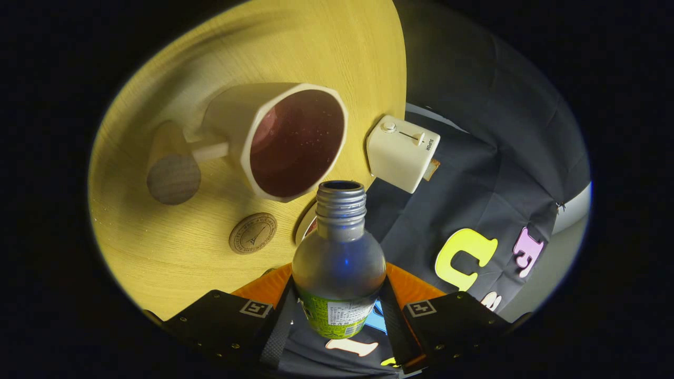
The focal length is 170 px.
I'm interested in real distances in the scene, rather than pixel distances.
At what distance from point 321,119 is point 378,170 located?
0.414m

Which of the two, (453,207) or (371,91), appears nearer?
(371,91)

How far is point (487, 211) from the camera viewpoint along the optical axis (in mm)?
614

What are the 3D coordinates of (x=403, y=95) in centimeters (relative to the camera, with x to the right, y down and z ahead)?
(20.6, -38.6, 45.1)

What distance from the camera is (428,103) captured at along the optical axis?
2.457 ft

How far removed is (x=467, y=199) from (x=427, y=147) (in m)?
0.518

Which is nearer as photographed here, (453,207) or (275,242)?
(275,242)

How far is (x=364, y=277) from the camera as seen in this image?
0.301 ft

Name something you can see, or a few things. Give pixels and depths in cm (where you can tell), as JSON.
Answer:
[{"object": "cup", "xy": [295, 142], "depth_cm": 14.4}, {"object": "table", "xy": [174, 252]}, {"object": "bottle", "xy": [338, 263], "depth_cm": 9.0}]

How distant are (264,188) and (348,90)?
10.37 inches

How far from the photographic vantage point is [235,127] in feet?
0.205

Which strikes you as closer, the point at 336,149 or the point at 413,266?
the point at 336,149

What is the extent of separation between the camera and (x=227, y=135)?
6.7 cm

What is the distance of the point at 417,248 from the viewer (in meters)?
0.643

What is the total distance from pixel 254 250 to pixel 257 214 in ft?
0.300

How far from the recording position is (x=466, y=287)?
529 millimetres

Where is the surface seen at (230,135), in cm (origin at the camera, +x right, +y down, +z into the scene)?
(-5.2, -3.3, 6.4)

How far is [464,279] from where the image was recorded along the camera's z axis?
0.543 meters
